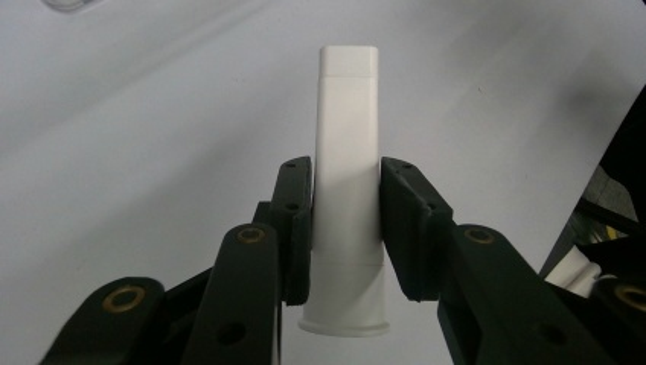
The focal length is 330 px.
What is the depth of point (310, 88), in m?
0.186
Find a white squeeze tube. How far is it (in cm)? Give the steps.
Pixel: (343, 306)
Opposite edges: (343, 334), (359, 47)
Size in pixels = √((359 - 343)² + (334 - 47)²) = 287 px
True size ≈ 8.8 cm
Distance = focal length · true size / size in pixels = 330 · 8.8 / 287 = 10.1 cm
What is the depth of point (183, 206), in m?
0.150
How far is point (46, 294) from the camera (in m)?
0.126
